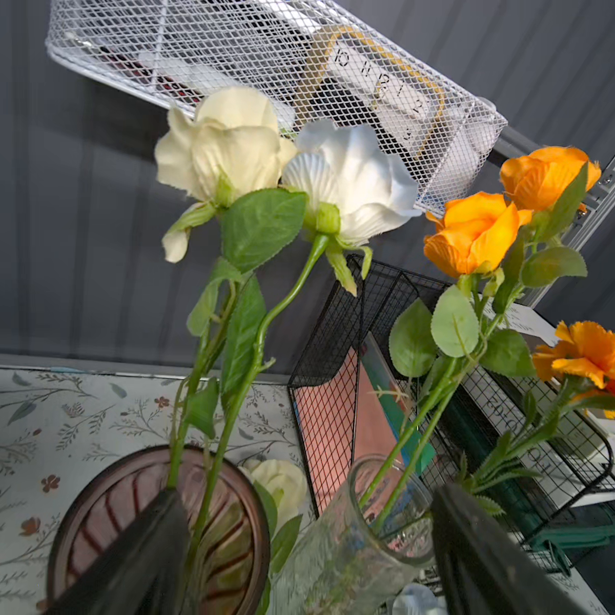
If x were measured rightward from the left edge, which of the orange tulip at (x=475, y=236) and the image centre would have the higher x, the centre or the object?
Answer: the object
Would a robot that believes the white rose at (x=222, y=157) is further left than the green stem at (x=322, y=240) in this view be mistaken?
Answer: no
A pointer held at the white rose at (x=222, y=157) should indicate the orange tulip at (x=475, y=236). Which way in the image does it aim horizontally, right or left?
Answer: right
